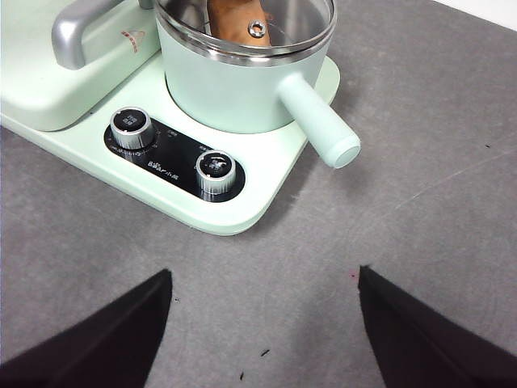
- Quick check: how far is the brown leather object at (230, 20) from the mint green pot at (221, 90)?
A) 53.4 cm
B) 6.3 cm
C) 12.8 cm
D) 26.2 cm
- B
